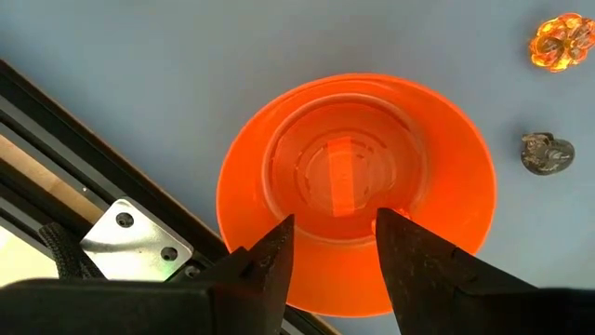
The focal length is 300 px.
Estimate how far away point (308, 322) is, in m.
0.202
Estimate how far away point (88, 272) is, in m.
0.155
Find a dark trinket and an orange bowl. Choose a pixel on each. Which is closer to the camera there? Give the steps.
Dark trinket: pixel (548, 154), depth ≈ 14.6 cm
Orange bowl: pixel (353, 187), depth ≈ 16.9 cm
Comparison: 14.6 < 16.9
Closer: dark trinket
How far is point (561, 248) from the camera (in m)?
0.182
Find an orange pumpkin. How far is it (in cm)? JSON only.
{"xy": [560, 42], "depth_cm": 13.2}
